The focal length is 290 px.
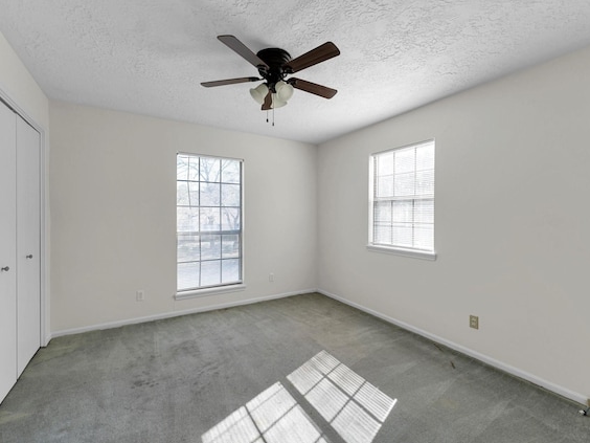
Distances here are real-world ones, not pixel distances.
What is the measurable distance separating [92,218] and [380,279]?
11.5ft

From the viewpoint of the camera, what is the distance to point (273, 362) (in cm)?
259

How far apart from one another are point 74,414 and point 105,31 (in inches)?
101

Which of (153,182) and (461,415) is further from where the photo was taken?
(153,182)

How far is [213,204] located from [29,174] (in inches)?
76.1

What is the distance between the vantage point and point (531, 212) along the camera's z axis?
2251mm

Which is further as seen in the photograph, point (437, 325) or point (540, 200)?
point (437, 325)

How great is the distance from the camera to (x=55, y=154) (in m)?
3.12

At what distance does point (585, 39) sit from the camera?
190cm

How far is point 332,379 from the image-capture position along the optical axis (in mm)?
2312

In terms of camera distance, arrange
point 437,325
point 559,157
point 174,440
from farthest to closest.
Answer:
point 437,325 → point 559,157 → point 174,440

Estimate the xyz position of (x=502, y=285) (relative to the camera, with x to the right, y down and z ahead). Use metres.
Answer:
(1.80, 0.55, 2.43)

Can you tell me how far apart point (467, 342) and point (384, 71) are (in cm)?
259

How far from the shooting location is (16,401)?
206cm

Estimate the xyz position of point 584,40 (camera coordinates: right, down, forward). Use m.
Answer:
(1.97, -1.23, 1.91)

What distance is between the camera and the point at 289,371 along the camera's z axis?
2.45m

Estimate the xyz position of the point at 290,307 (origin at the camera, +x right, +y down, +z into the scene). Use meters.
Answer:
(-0.06, 1.23, 4.10)

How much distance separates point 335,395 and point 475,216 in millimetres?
1994

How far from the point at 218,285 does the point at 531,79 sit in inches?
161

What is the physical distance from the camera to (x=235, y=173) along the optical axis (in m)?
4.26

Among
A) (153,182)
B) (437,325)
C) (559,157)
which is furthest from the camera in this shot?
(153,182)

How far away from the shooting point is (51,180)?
3.11m
